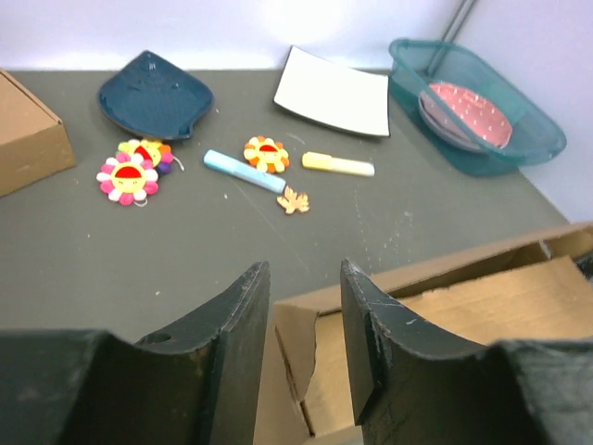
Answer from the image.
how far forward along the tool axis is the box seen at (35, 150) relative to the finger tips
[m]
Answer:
0.239 m.
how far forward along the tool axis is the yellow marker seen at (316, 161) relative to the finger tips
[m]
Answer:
0.348 m.
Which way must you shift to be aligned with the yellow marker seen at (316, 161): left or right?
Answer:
Right.
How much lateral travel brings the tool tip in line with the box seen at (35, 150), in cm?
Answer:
Left 30.4 cm.
